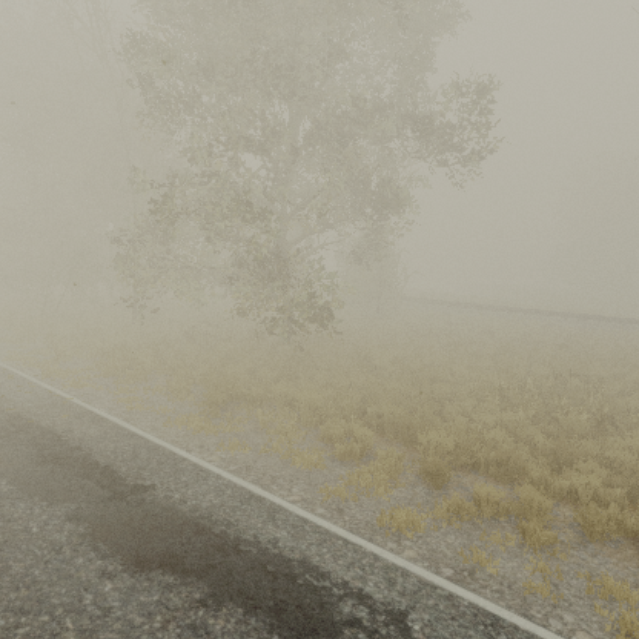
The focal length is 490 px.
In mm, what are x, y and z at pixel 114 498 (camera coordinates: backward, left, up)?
(-6969, 2855, -2483)

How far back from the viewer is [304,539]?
6277 millimetres

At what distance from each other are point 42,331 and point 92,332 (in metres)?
3.76

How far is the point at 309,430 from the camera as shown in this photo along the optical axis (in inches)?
417

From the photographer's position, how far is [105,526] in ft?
20.5

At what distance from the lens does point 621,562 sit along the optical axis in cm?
641

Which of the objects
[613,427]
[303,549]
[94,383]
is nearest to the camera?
[303,549]

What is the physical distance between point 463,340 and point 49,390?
1577 cm

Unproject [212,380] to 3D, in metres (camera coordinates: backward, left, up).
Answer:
(-12.62, 2.72, -1.53)

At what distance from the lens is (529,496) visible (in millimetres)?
7065

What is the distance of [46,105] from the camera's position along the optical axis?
2315 centimetres

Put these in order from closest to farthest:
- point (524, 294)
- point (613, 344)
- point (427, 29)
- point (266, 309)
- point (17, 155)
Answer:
point (266, 309), point (427, 29), point (613, 344), point (17, 155), point (524, 294)

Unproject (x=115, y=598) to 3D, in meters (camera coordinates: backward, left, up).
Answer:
(-5.01, 2.02, -2.76)

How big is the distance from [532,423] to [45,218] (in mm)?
25779

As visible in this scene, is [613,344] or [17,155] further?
[17,155]

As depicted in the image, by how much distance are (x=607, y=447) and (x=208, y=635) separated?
27.4 ft

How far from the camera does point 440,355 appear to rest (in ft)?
58.7

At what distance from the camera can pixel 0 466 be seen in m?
7.73

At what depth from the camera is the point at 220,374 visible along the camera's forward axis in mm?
14113

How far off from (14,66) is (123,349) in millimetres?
24070

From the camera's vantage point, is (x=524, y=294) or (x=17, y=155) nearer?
(x=17, y=155)

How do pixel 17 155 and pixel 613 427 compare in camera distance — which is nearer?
pixel 613 427
